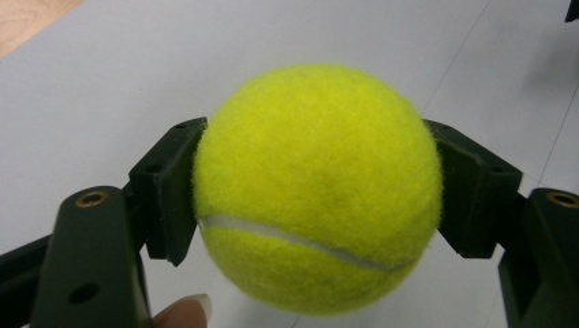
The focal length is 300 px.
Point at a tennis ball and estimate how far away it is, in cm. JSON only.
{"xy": [318, 176], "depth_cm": 6.5}
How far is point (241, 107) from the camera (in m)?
0.076
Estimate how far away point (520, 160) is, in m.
0.215
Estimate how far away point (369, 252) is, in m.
0.067
